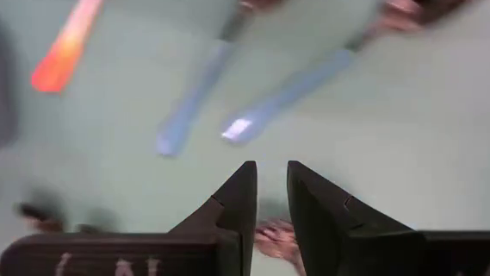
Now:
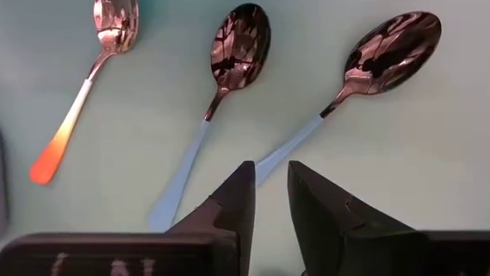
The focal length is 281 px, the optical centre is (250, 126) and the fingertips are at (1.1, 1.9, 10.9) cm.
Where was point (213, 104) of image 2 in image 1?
[233, 22]
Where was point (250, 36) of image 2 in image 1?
out of view
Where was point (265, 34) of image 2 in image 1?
out of view
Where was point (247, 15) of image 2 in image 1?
out of view
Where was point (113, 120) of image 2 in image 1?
[124, 32]
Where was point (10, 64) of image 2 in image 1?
out of view
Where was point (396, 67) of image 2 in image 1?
out of view
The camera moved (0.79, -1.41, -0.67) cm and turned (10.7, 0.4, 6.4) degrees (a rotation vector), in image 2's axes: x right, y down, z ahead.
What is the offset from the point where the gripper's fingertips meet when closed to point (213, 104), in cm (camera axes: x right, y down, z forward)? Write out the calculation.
Match in image 1: (233, 22)
Lens distortion: small
Without the rotation = (233, 22) rotated by (-10.7, -0.4, -6.4) degrees = (224, 81)
Shift in y = 81 - 104 = -23 px
Pixels from centre = 81 - 126 = -45 px
Depth = (focal length * move down - pixels from centre * move ahead) / shift = (281 * (-1.41) - (-45) * (-0.67)) / (-23) = (-396.21 - 30.15) / (-23) = -426.36 / (-23) = 18.5 cm
Right of the camera = (x - centre x) * depth / focal length = (213 - 250) * 18.5 / 281 = -2.4 cm
Down from the camera = (y - centre y) * depth / focal length = (104 - 126) * 18.5 / 281 = -1.4 cm
From the fingertips = (right, down, depth) - fingertips = (-2.4, -1.4, 18.5) - (1.1, 1.9, 10.9) = (-3.5, -3.3, 7.6) cm
Between the fingers? no
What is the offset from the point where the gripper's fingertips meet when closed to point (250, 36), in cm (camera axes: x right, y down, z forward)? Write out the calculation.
Match in image 1: out of view, so can't triangulate
Estimated depth ~ 15.6 cm
Right of the camera = (x - centre x) * depth / focal length = (250 - 250) * 15.6 / 281 = 0.0 cm
Down from the camera = (y - centre y) * depth / focal length = (36 - 126) * 15.6 / 281 = -5.0 cm
From the fingertips = (right, down, depth) - fingertips = (0.0, -5.0, 15.6) - (1.1, 1.9, 10.9) = (-1.1, -6.9, 4.7) cm
Between the fingers? no
